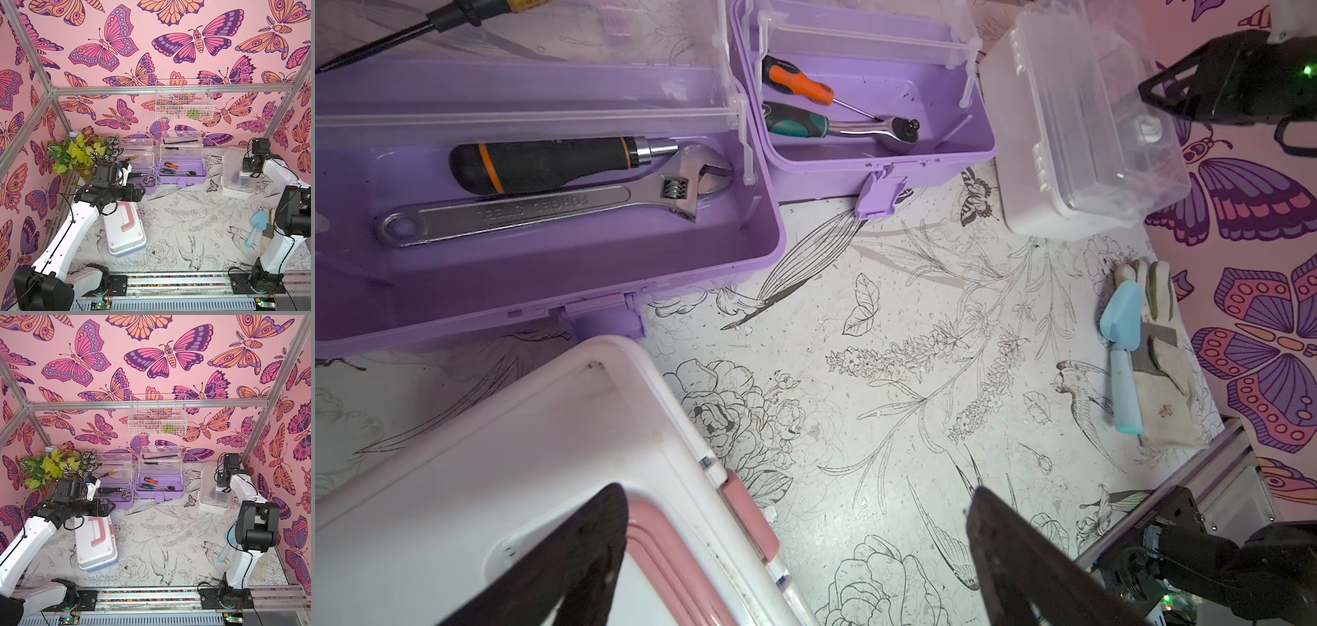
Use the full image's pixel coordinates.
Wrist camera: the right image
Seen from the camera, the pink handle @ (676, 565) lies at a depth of 156 millimetres.
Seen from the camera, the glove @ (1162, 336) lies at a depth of 518 millimetres.
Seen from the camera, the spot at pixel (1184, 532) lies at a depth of 407 millimetres.
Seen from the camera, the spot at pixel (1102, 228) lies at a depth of 452 millimetres.
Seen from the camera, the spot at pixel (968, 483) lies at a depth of 360 millimetres.
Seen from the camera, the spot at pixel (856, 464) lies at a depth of 323 millimetres.
